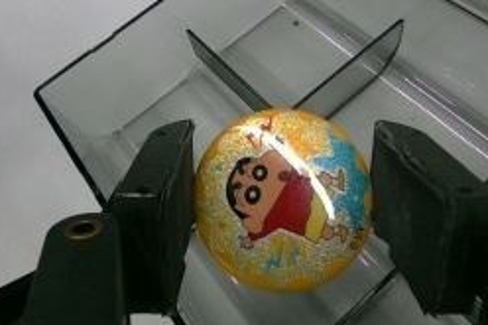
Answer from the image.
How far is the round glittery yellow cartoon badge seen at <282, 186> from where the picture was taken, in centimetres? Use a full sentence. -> The camera sees the round glittery yellow cartoon badge seen at <282, 186> at a depth of 8.6 centimetres.
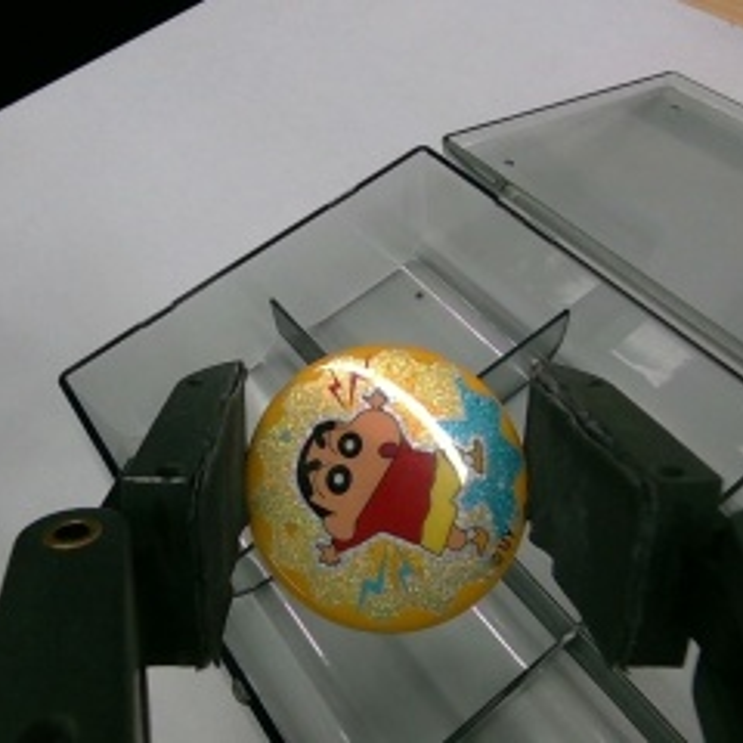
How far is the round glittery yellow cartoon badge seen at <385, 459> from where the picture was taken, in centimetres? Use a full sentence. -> The camera sees the round glittery yellow cartoon badge seen at <385, 459> at a depth of 8.6 centimetres.
